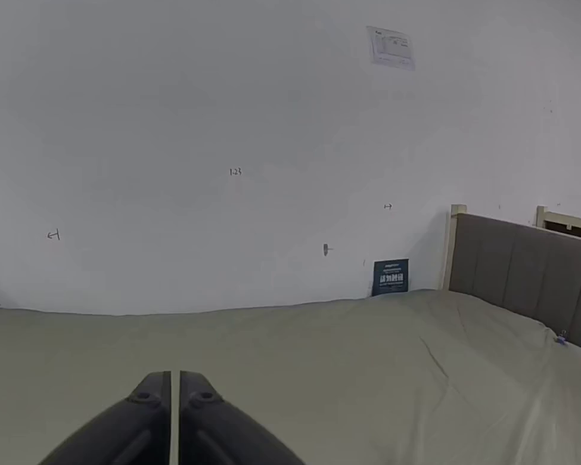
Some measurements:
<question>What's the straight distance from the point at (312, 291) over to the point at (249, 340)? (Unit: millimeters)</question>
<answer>Best guess: 438 millimeters.</answer>
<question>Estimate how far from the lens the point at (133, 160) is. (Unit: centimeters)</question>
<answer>About 99.4 centimeters from the camera.</answer>
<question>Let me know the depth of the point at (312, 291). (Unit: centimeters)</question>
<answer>127.2 centimeters from the camera.</answer>
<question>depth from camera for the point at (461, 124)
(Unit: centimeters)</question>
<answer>Roughly 140.5 centimeters from the viewpoint.</answer>
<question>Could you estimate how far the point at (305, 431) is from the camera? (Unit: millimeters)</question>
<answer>That's 548 millimeters.</answer>
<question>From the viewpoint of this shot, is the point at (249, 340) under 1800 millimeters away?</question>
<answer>yes</answer>
